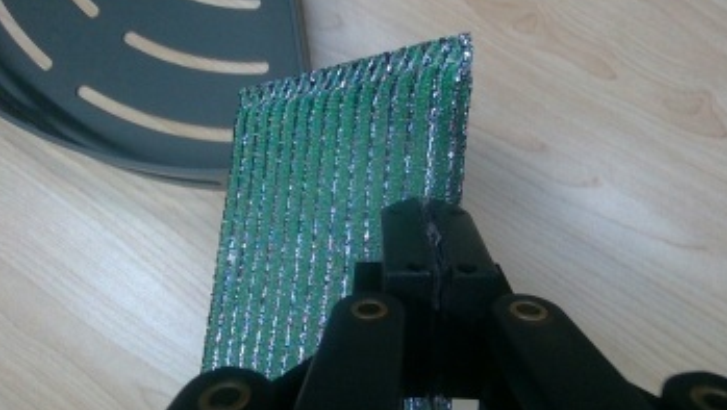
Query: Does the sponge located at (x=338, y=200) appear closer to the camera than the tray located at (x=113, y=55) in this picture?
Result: yes
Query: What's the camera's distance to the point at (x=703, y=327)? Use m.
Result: I'd say 0.226 m.
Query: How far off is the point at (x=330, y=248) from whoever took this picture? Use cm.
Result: 14.1 cm or so.
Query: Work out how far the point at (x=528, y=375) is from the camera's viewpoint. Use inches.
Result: The point at (x=528, y=375) sits about 2.3 in away.
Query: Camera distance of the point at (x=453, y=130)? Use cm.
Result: It's about 12.0 cm away.
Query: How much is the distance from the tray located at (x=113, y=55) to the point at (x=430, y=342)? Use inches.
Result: approx 10.3 in
